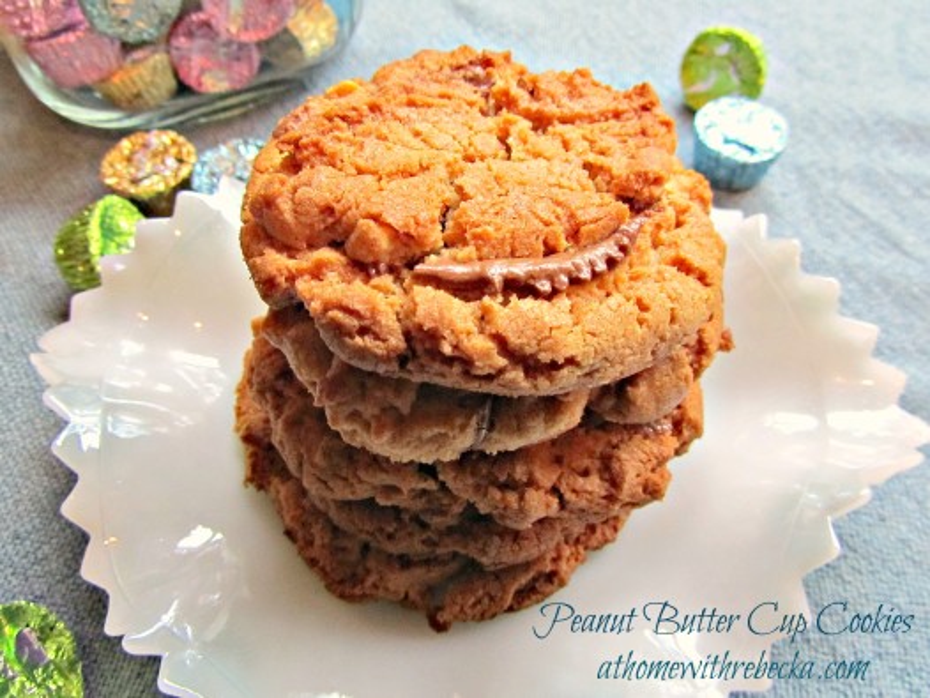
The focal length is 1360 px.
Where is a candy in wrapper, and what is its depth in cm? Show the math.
Location: (149, 168)
Edges: (101, 179), (195, 158)
Size in pixels = √((195 − 101)² + (179 − 158)²) = 96 px
Physical size ≈ 2.6 cm
Depth = focal length × physical size / size in pixels = 1360 × 2.6 / 96 = 36.8 cm
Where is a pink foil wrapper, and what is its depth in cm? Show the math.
Location: (76, 57)
Edges: (27, 52), (121, 57)
Size in pixels = √((121 − 27)² + (57 − 52)²) = 94 px
Physical size ≈ 2.6 cm
Depth = focal length × physical size / size in pixels = 1360 × 2.6 / 94 = 37.6 cm
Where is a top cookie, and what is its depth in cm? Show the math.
Location: (483, 225)
Edges: (246, 193), (720, 257)
Size in pixels = √((720 − 246)² + (257 − 193)²) = 478 px
Physical size ≈ 9.5 cm
Depth = focal length × physical size / size in pixels = 1360 × 9.5 / 478 = 27.0 cm
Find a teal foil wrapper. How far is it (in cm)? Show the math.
Location: (738, 142)
Edges: (702, 174), (771, 108)
Size in pixels = √((771 − 702)² + (174 − 108)²) = 95 px
Physical size ≈ 2.8 cm
Depth = focal length × physical size / size in pixels = 1360 × 2.8 / 95 = 40.1 cm
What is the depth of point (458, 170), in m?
0.279
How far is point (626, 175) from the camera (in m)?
0.281
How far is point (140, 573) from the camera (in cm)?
29.1
